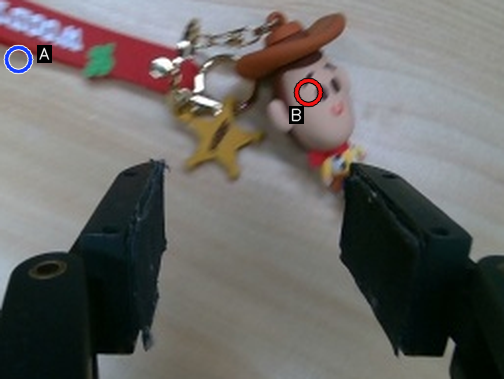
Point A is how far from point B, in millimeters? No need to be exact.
The distance is about 106 millimetres.

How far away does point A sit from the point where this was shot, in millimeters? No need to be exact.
It's 150 millimetres away.

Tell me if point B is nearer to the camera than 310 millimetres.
Yep

